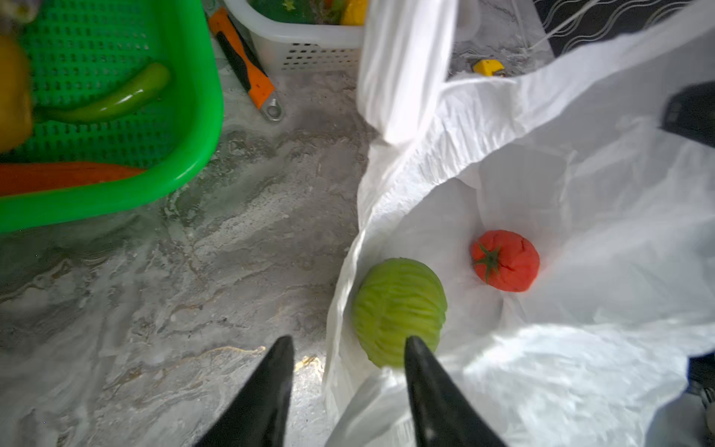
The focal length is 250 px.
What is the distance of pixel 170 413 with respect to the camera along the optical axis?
0.681 ft

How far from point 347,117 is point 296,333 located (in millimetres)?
239

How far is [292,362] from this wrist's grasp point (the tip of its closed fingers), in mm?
22

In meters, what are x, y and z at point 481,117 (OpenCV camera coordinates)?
(0.073, -0.048, 0.140)

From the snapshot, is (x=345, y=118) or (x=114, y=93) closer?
(x=114, y=93)

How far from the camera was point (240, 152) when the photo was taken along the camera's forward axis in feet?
0.850

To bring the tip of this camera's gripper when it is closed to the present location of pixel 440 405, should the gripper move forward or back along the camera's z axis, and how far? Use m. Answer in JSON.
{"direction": "back", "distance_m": 0.032}

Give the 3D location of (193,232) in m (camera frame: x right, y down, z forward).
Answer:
(-0.147, 0.020, 0.233)

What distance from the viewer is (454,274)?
0.341 metres

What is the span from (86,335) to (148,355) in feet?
0.148

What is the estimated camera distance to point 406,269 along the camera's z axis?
22.9cm

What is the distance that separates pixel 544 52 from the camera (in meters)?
0.516

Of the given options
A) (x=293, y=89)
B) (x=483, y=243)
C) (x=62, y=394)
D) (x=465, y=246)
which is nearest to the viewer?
(x=62, y=394)

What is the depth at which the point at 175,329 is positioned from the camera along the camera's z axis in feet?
0.712

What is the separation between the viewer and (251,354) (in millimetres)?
236

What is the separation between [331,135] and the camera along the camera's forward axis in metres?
0.302

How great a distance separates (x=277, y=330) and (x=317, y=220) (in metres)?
0.111

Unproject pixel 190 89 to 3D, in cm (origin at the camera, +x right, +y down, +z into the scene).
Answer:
(-10.8, -7.5, 16.8)

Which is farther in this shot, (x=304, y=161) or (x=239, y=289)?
(x=304, y=161)

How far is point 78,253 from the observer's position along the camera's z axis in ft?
0.657

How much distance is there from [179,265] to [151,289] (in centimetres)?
2.7

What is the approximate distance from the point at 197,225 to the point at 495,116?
0.828 ft

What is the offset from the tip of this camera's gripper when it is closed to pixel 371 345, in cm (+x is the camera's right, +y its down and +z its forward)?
(1.8, 5.7, 11.7)

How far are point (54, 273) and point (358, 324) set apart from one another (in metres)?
0.244

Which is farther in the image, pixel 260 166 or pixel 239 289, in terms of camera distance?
pixel 260 166

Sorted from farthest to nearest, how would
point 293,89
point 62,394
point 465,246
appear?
point 465,246 > point 293,89 > point 62,394

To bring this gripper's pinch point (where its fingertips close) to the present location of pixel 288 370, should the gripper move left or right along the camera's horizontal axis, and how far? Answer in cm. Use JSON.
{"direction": "left", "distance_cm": 2.1}
